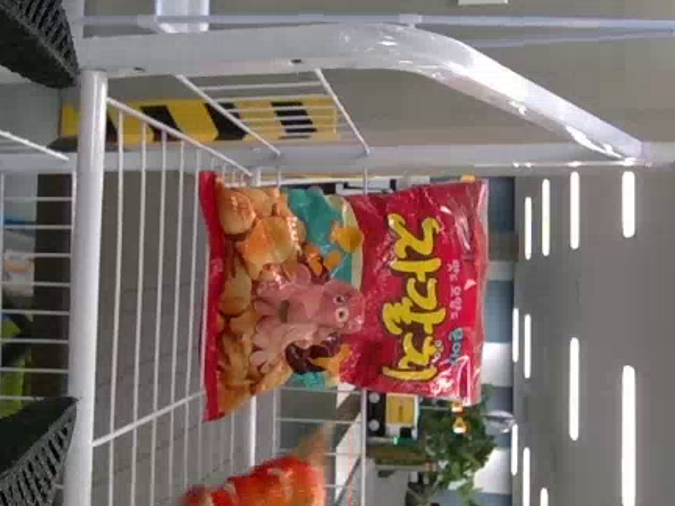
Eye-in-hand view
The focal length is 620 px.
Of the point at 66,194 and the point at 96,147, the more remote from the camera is the point at 66,194.
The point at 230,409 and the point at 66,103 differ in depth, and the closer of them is the point at 230,409.
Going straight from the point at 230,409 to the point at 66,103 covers 62.0 inches.
